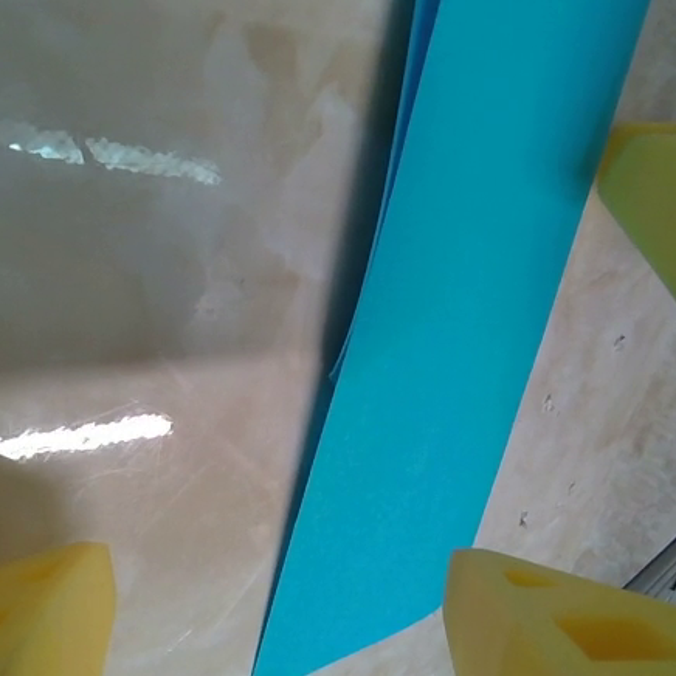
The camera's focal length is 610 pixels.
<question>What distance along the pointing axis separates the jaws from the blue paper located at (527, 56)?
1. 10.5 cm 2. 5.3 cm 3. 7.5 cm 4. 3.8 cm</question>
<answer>3</answer>
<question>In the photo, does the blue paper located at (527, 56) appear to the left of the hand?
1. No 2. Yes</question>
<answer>1</answer>
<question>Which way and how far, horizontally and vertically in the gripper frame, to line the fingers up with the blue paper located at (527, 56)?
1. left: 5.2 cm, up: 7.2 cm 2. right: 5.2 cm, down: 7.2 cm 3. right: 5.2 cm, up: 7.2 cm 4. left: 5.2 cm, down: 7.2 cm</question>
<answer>3</answer>
